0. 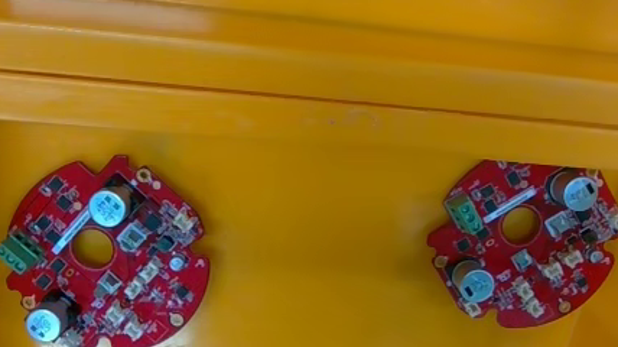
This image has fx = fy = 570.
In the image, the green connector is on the left.
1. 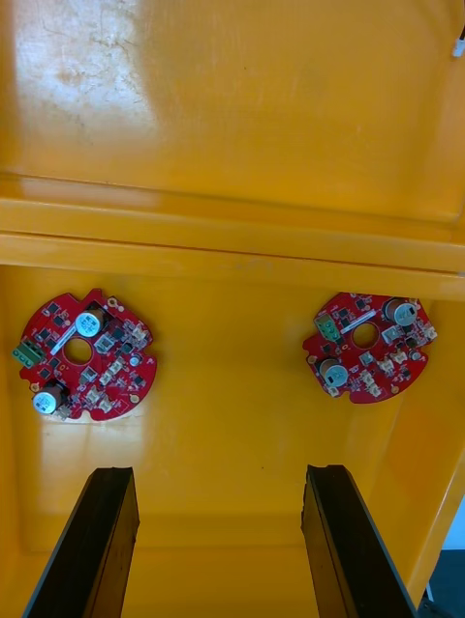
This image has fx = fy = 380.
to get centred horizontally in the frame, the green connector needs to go right.
